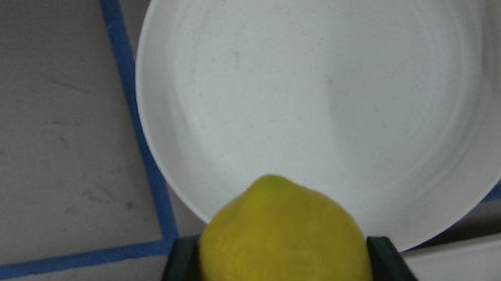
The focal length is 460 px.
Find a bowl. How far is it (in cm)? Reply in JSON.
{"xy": [340, 41], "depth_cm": 26.2}
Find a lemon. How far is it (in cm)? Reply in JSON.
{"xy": [285, 263], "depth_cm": 12.1}
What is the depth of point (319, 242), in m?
0.126
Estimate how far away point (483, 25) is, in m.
0.258
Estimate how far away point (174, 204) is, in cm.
29.0
